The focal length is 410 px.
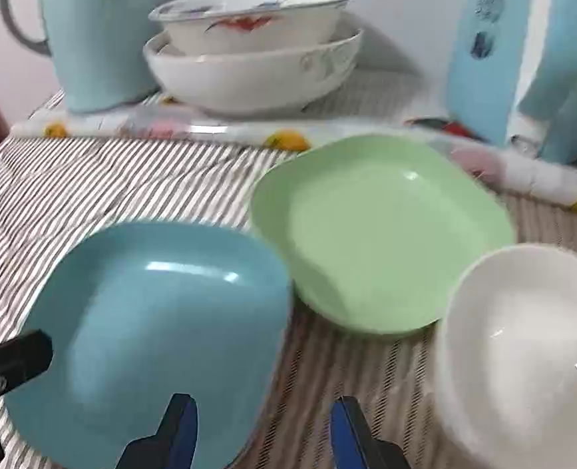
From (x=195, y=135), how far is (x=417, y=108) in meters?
0.21

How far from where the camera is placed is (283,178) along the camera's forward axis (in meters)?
0.27

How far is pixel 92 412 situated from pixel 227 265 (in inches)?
4.33

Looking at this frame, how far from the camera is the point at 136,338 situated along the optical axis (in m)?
0.21

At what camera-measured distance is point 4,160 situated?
1.248ft

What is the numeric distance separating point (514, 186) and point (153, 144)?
0.30 meters

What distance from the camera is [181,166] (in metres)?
0.33

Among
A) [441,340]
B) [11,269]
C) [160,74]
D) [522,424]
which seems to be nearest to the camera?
[441,340]

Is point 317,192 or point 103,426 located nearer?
point 103,426

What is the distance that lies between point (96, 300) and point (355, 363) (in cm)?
15.6

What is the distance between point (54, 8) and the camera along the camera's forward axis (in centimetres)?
32.3

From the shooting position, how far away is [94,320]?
8.66 inches

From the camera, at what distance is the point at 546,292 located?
17.5cm

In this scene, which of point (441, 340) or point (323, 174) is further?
point (323, 174)

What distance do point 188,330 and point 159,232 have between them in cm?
6.1

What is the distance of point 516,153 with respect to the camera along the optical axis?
275mm

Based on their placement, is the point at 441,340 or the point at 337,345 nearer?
the point at 441,340

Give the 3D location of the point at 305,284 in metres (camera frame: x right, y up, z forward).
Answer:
(0.010, -0.029, 0.234)

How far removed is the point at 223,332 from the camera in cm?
20.8

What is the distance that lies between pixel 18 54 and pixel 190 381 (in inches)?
25.81

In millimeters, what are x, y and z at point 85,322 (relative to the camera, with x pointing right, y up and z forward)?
(-121, -49, 219)

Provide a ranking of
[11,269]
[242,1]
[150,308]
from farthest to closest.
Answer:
[242,1] → [11,269] → [150,308]

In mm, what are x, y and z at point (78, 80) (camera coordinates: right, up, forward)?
(-221, 176, 383)
